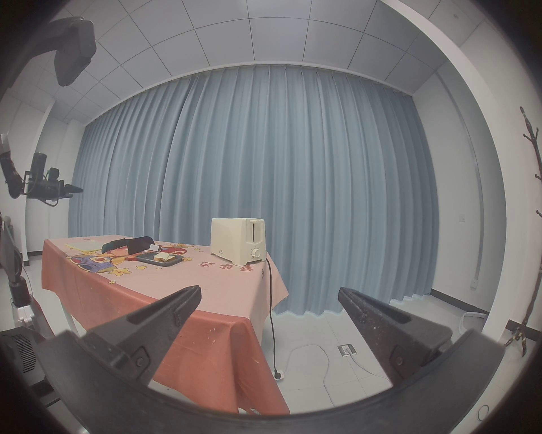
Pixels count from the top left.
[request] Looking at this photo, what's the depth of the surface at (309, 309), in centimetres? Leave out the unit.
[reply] 128.5
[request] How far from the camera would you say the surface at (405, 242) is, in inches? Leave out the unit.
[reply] 48.3
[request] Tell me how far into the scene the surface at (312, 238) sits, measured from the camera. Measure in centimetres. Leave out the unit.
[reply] 128.3
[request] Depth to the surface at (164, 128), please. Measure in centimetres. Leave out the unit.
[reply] 133.4
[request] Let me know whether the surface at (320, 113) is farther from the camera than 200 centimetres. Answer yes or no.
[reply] No.
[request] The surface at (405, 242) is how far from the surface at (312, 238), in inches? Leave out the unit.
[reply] 42.6
